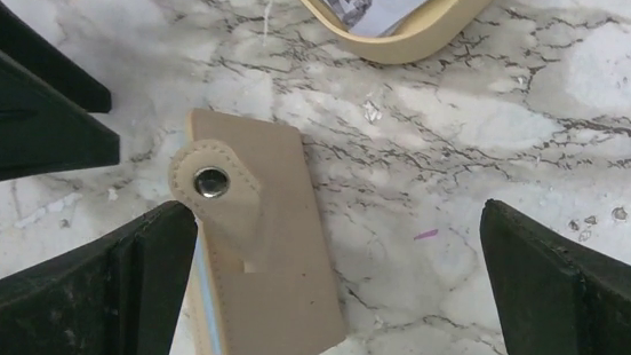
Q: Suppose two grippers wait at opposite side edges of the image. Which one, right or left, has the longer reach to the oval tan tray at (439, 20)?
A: Left
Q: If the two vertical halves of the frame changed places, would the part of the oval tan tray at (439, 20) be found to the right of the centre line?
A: No
